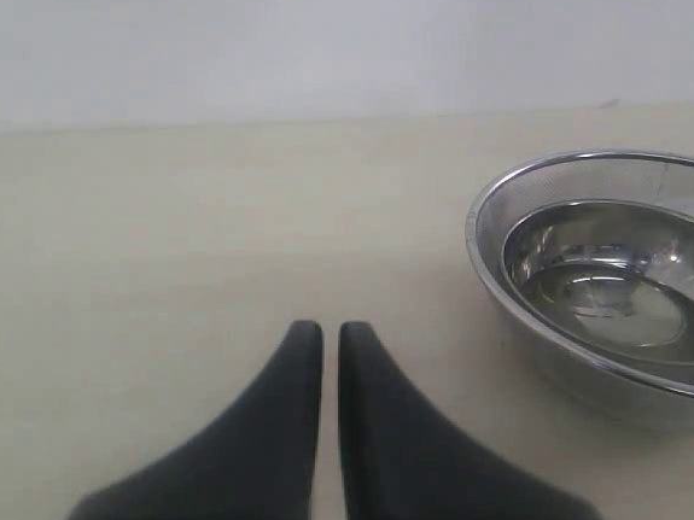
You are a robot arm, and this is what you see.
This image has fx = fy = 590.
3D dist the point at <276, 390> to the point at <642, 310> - 318 mm
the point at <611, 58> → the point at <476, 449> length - 662 mm
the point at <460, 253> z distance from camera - 452 mm
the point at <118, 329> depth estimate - 394 mm
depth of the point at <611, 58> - 631 mm
